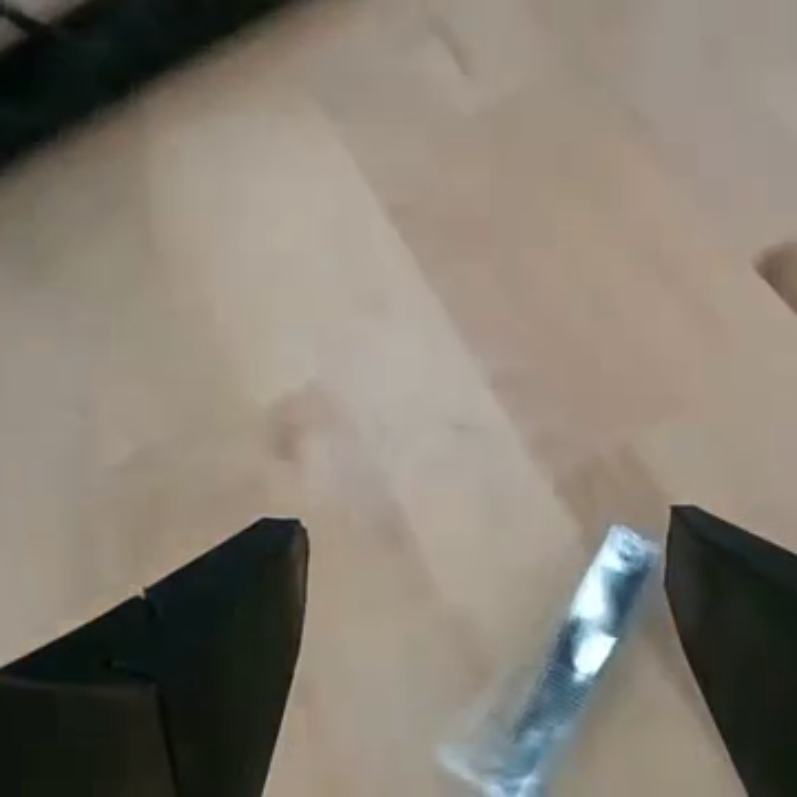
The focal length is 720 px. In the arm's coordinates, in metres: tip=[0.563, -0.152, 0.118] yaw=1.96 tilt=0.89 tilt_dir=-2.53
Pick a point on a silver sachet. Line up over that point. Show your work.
Silver sachet: pixel (563, 660)
Going straight down, the gripper lands at: (560, 657)
Offset right in the picture ≈ 0.001 m
Offset up in the picture ≈ 0.000 m
Picture right, in the arm's axes = (cos(yaw), sin(yaw)) = (cos(1.96), sin(1.96)) = (-0.379, 0.925)
Picture up, in the arm's axes = (-sin(yaw), cos(yaw)) = (-0.925, -0.379)
Move = offset right × picture right + offset up × picture up = 0.001 × (-0.379, 0.925) + 0.000 × (-0.925, -0.379) = (0.000, 0.001) m
Target = tip + move = (0.563, -0.152) + (0.000, 0.001) = (0.563, -0.151) m
Length of the move = √(0.000² + 0.001²) = 0.001 m
Lined up before the move (within 0.02 m)? 0.001 < 0.02, so yes
